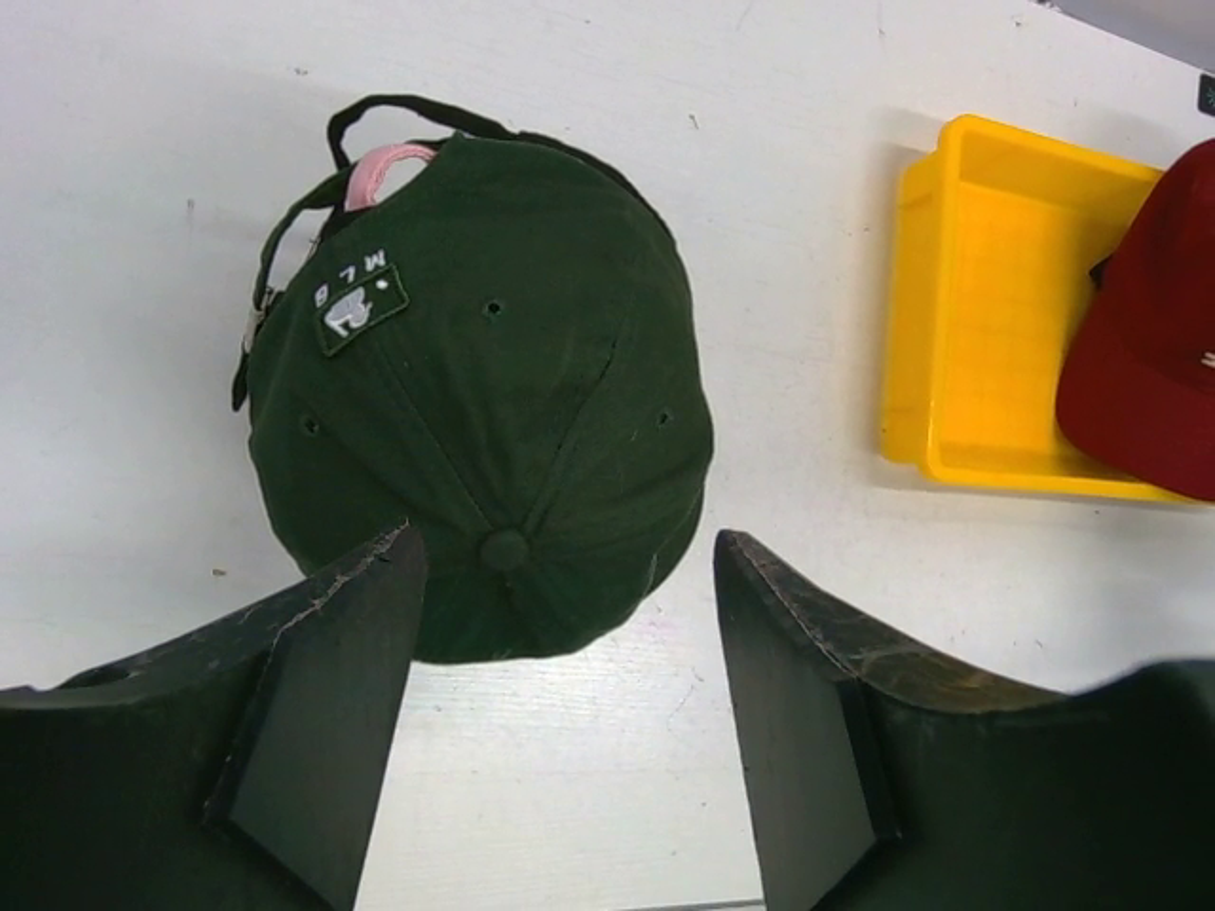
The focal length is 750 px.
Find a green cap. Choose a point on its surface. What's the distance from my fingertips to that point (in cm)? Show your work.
Where the fingertips would meet: pixel (566, 546), depth ≈ 14.9 cm
Green cap: pixel (475, 371), depth ≈ 21.7 cm
Forward = object depth - fingertip depth = 21.7 - 14.9 = 6.8 cm
Right of the fingertips ≈ -2.9 cm
Down from the fingertips ≈ -4.3 cm
Distance = √(forward² + right² + down²) = √(6.8² + (-2.9)² + (-4.3)²) = 8.6 cm
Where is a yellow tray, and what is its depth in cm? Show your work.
Location: (1010, 213)
Opposite edges: (1028, 491), (1056, 141)
Size in pixels = √((1056 - 1028)² + (491 - 141)²) = 351 px
Actual size ≈ 24.8 cm
Depth = focal length × actual size / size in pixels = 750 × 24.8 / 351 = 53.0 cm
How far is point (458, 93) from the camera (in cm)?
45.2
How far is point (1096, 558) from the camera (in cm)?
61.6
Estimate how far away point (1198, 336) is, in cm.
51.7
